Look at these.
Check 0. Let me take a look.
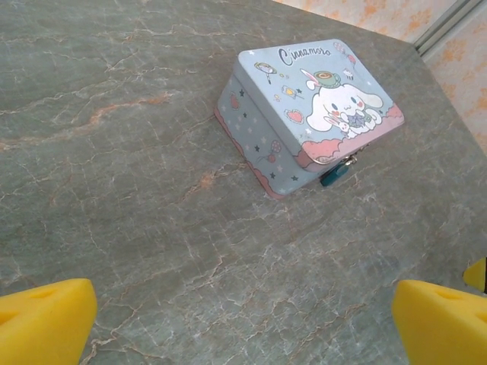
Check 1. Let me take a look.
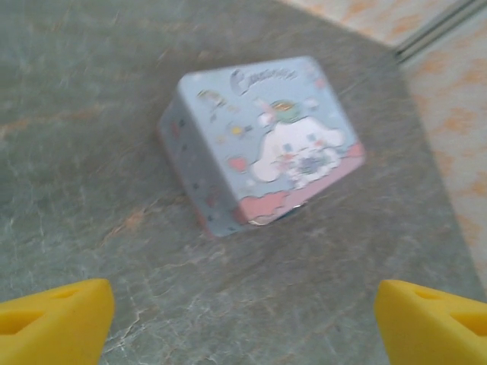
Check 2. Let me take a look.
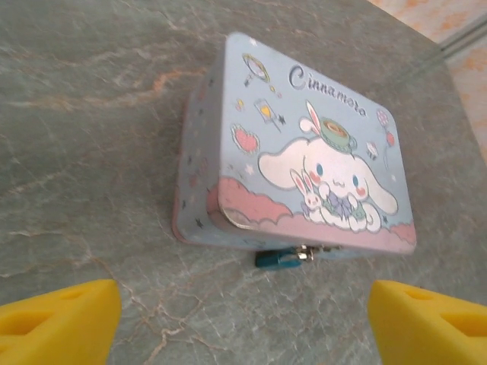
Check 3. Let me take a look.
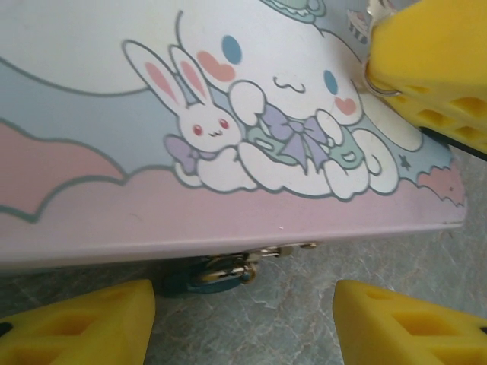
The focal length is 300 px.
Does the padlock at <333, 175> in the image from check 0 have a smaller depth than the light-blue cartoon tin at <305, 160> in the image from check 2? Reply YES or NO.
NO
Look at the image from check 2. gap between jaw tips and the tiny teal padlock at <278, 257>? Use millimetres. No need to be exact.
126 mm
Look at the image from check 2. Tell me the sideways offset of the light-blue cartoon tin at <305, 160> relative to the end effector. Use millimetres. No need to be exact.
38 mm to the right
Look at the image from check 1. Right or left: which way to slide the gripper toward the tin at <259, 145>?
right
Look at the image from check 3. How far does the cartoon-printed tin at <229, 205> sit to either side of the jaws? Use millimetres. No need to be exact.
3 mm to the left
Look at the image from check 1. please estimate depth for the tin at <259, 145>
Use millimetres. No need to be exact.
241 mm
